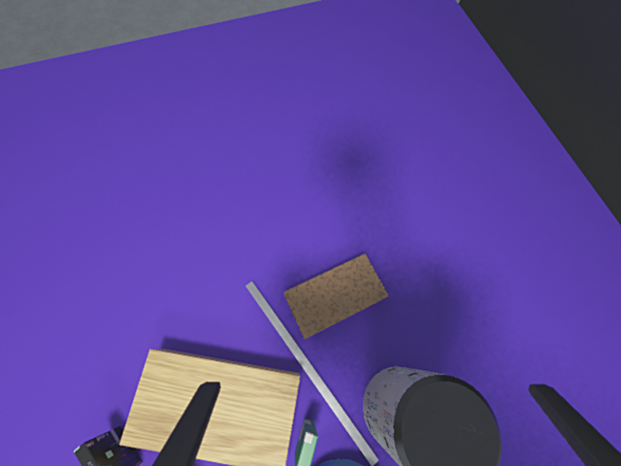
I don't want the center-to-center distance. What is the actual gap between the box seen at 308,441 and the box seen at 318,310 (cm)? 7.1
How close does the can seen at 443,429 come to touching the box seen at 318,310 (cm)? 6.1
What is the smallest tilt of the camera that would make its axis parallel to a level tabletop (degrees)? 70
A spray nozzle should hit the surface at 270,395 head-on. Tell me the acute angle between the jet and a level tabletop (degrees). 90
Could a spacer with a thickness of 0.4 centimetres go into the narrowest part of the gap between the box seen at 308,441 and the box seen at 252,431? yep
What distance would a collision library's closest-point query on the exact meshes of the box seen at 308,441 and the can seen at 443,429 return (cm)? 4.8
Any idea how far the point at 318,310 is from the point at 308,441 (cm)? 11.2
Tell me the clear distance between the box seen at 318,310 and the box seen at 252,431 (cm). 3.2
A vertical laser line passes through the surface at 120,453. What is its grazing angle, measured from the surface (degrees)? 0
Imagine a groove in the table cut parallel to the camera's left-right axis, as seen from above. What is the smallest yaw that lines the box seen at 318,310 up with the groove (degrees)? 26
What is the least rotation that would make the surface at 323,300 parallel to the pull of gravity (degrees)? 90
